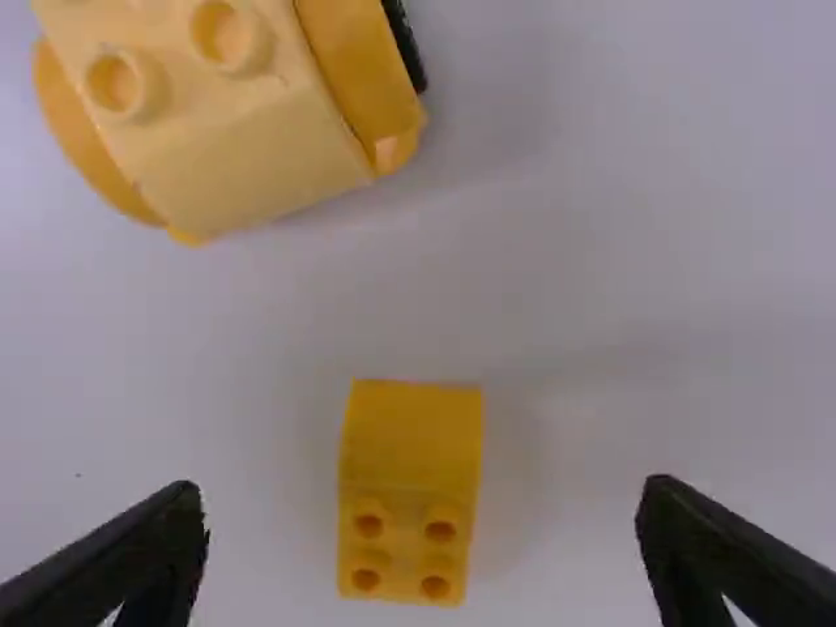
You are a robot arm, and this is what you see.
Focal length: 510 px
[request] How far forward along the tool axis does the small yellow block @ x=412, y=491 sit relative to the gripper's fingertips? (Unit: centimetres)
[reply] 1
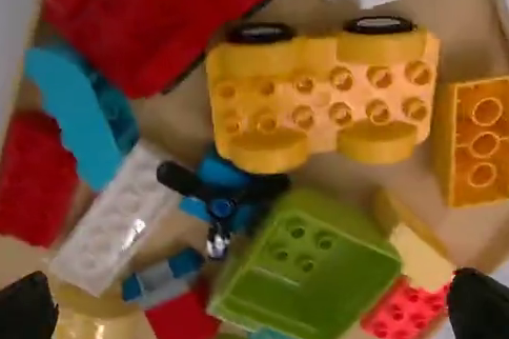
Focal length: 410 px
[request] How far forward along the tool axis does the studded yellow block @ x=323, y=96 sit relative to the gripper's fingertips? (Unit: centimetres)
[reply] 9
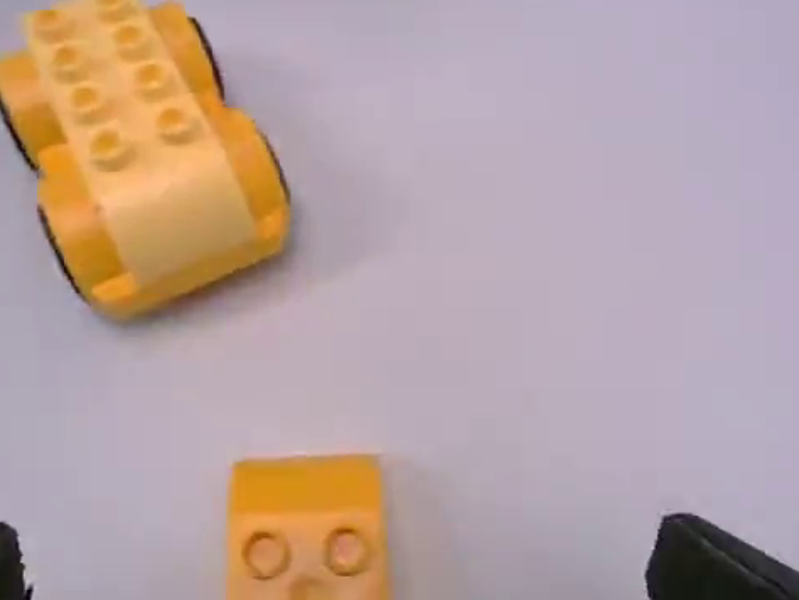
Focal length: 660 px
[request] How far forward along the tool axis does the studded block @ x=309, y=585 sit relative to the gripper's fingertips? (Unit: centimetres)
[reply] 2
